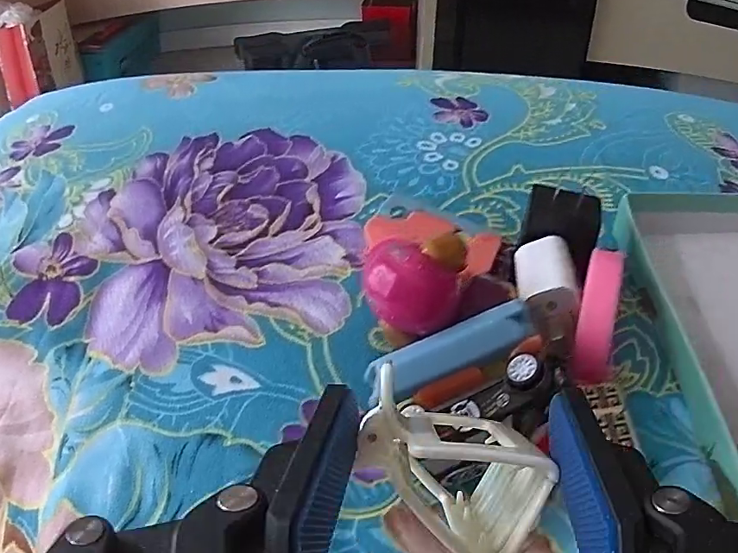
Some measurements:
1. Given that the pink round toy seen at (412,291) won't move, must the floral cloth seen at (119,303) go left or right to reach it?
right
2. Based on the photo, is the pink round toy seen at (412,291) too wide to grip with fingers that open to 6 centimeters?
no
